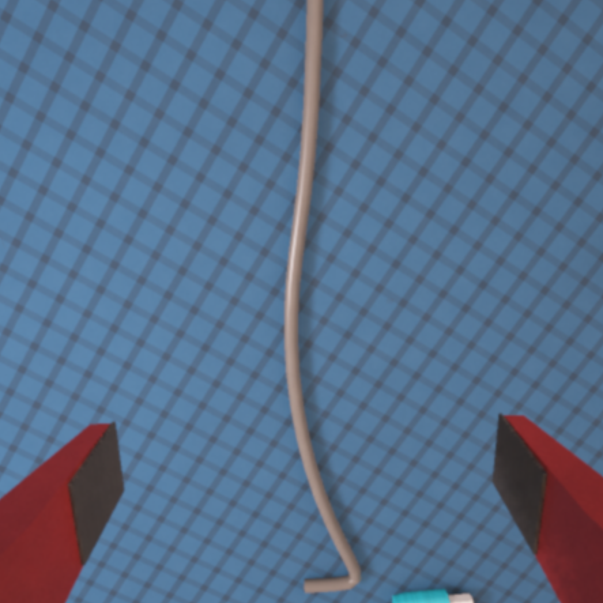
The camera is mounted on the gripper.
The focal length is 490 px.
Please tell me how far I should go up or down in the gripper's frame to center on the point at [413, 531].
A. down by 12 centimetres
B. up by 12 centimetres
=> A
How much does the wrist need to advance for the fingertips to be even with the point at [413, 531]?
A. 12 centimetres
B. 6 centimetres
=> A
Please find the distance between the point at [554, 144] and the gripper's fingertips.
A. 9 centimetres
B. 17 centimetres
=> B
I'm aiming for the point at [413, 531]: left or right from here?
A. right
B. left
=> A
